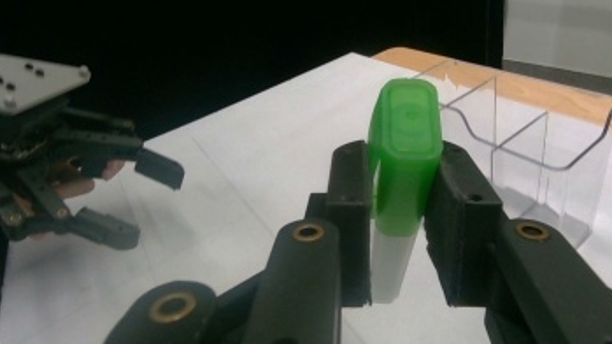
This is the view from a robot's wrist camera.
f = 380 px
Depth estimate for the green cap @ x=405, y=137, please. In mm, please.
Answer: Somewhere near 91 millimeters.
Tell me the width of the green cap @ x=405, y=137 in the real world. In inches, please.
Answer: 0.6 inches wide.
